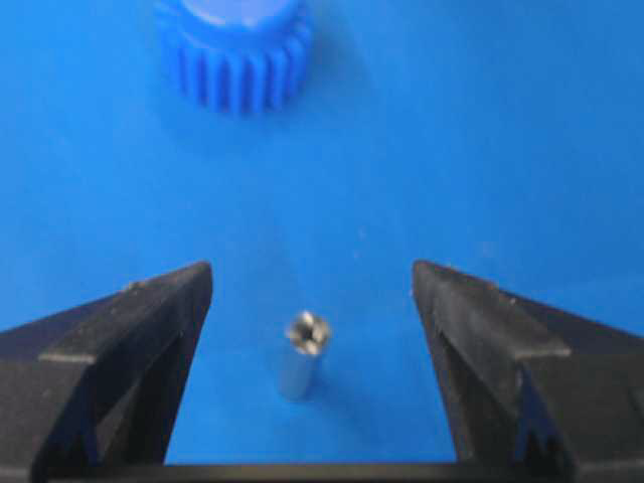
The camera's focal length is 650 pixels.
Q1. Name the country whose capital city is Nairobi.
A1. Kenya.

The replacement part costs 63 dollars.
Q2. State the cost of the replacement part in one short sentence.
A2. The replacement part costs 63 dollars.

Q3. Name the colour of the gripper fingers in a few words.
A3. Dark grey or black.

Q4. So how far away from us is the gear at (243, 55) in this picture?
A4. 25.4cm

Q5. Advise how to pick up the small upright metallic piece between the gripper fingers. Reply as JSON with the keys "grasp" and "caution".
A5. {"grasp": "Centre the fingers on either side of it and close them gently", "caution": "Avoid knocking it over before the fingers close"}

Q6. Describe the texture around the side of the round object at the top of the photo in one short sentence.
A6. Its side is lined with evenly spaced ridges, like teeth.

